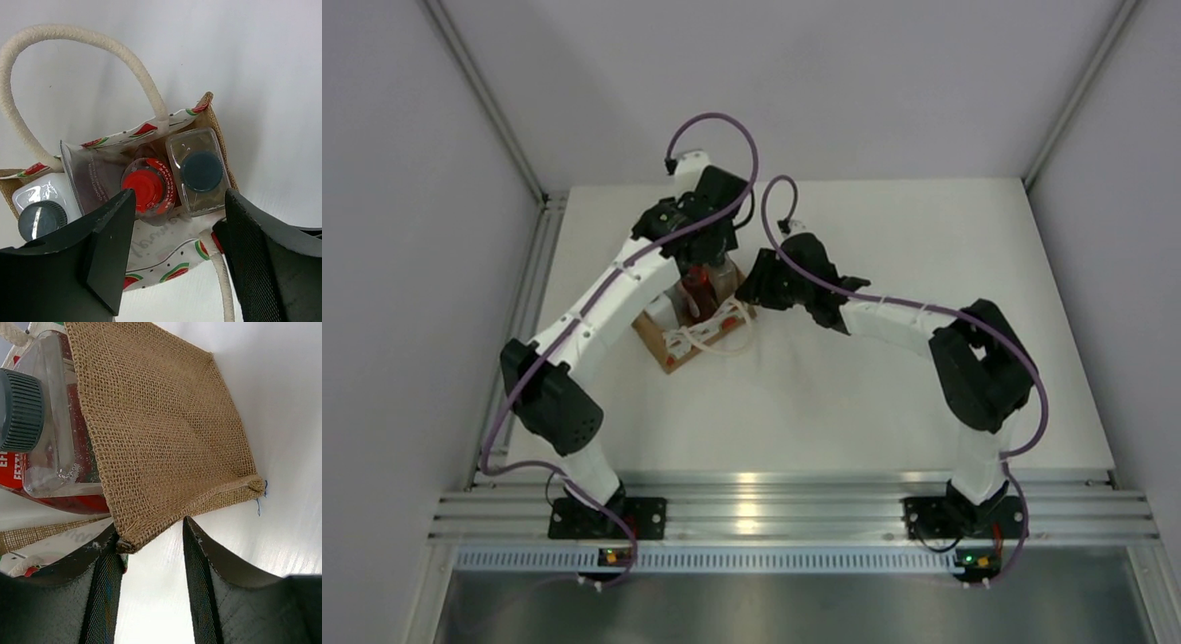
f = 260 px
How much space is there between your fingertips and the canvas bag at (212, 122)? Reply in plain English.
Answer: Distance from the fingertips to the canvas bag at (212, 122): 105 millimetres.
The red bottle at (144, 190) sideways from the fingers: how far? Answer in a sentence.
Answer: The off-center distance of the red bottle at (144, 190) from the gripper centerline is 23 millimetres left.
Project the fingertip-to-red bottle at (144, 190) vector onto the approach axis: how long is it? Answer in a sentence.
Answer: To be level with the red bottle at (144, 190), the gripper must still advance 21 millimetres.
